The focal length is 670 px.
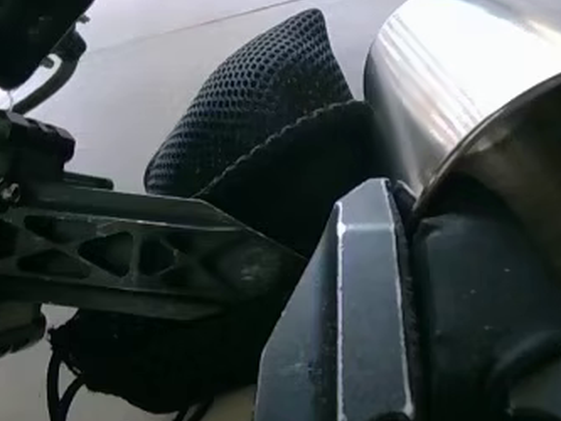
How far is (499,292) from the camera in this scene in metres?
0.063

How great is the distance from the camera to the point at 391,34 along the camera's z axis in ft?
0.435

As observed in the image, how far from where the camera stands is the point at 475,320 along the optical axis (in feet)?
0.202

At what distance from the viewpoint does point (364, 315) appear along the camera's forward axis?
6.3 cm

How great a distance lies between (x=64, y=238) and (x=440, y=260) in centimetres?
10.7

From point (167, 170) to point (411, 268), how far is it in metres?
0.149

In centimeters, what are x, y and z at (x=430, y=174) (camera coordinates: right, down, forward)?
(1.9, -0.4, 8.2)

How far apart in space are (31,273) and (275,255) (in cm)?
5.5

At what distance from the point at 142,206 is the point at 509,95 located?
99 mm

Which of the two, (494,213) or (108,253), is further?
(108,253)

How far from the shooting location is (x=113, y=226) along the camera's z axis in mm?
152

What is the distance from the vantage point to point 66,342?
0.167m

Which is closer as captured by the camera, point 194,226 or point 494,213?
point 494,213

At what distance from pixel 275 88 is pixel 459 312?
5.71 inches

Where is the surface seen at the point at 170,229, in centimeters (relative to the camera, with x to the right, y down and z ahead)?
(-2.4, 0.4, 15.0)

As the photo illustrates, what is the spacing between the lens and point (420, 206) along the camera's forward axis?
83 mm

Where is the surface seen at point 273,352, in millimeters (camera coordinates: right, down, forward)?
(0, 13, 65)

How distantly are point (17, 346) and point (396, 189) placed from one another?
0.119 meters

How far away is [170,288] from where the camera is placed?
151 millimetres

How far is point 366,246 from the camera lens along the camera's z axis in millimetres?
71
